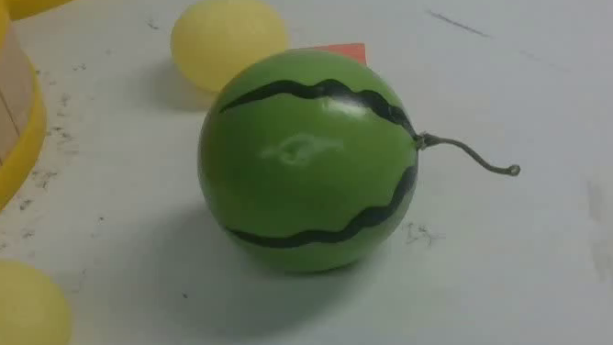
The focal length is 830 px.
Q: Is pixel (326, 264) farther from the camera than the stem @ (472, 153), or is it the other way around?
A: The stem @ (472, 153)
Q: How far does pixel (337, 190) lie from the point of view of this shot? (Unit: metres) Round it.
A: Roughly 0.26m
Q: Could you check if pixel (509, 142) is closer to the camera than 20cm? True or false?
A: False
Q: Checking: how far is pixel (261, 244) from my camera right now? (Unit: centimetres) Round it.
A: Roughly 27cm
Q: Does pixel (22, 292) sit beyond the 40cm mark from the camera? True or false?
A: False
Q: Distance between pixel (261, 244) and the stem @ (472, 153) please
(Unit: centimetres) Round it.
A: Roughly 11cm
